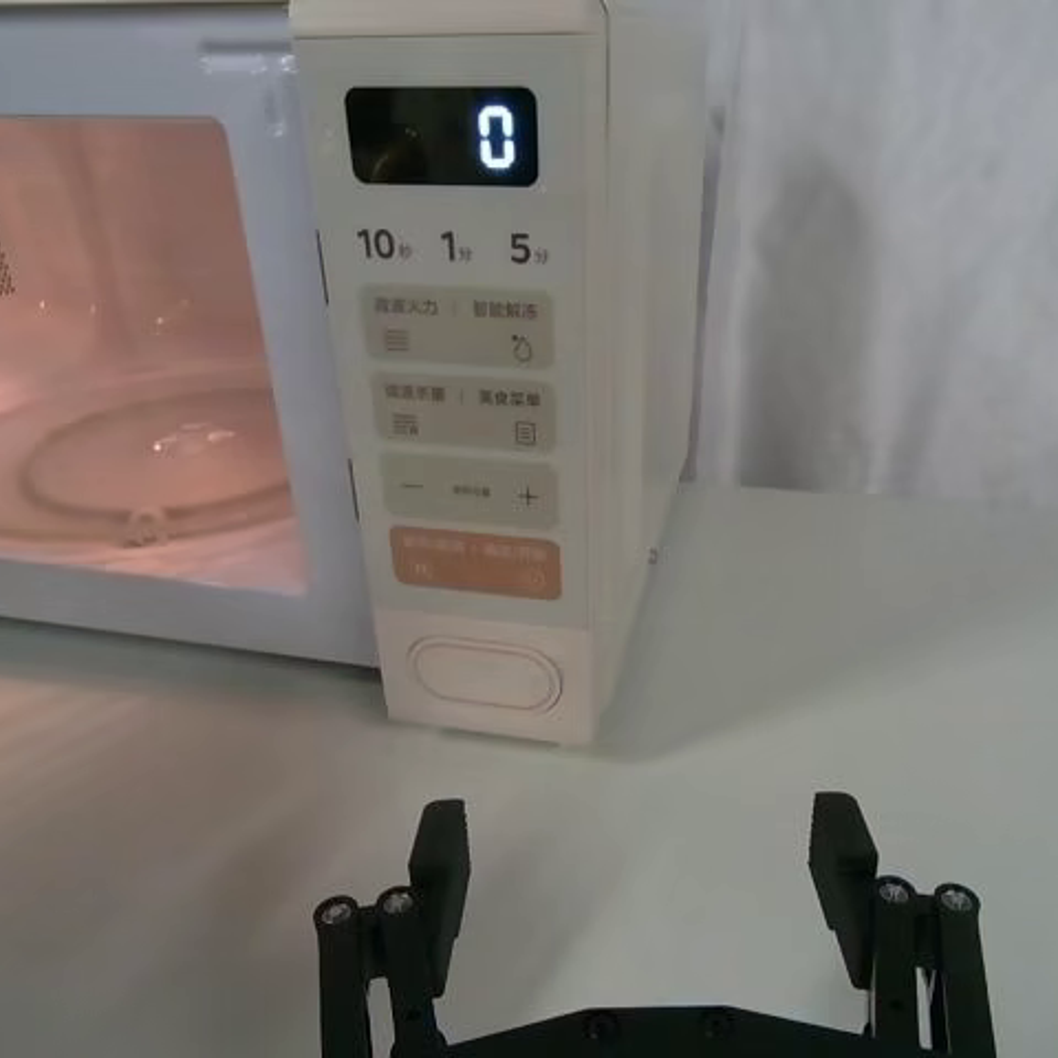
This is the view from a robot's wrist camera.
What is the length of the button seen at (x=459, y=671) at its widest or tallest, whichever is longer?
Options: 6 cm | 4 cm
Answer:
6 cm
